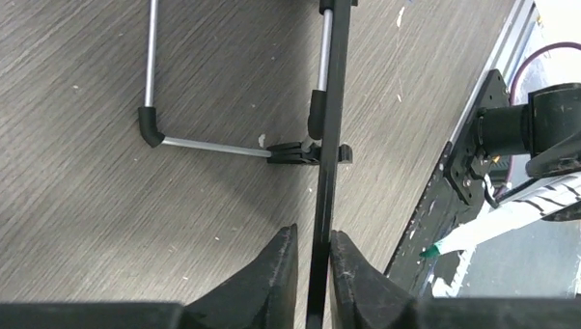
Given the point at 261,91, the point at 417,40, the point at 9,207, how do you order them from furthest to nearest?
the point at 417,40 > the point at 261,91 > the point at 9,207

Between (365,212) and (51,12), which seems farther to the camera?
(365,212)

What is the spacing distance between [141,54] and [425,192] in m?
0.33

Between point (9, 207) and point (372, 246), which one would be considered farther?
point (372, 246)

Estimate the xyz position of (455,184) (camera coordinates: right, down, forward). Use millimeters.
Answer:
(200, 25, 492)

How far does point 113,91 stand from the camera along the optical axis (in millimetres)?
264

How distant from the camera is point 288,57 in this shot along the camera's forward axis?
35.0 centimetres

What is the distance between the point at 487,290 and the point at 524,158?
0.22m

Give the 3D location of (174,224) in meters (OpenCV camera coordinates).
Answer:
(-0.077, 0.040, 0.282)

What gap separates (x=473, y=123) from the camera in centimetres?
52.2

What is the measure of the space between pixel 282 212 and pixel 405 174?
0.17 m

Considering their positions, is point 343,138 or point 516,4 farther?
point 516,4

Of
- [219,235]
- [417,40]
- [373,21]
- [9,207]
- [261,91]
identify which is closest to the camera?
[9,207]

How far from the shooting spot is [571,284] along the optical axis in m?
0.75

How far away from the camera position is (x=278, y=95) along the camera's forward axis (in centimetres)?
34.2

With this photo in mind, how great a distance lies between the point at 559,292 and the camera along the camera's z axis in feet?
2.31

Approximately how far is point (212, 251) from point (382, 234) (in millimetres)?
188

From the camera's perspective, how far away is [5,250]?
8.84 inches

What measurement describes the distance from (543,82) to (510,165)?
21.5 cm

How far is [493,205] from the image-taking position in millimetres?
540

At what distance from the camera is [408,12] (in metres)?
0.46

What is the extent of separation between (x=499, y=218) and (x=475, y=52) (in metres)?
0.48

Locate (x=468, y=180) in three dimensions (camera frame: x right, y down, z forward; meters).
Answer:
(0.222, 0.020, 0.505)
